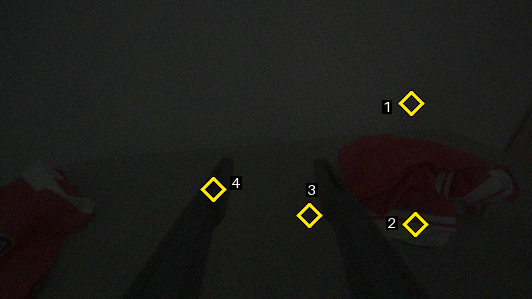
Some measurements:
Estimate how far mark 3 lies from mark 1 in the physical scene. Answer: around 0.690 meters
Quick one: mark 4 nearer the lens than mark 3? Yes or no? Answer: yes
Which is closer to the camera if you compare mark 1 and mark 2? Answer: mark 2
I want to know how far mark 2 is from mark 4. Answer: around 0.225 meters
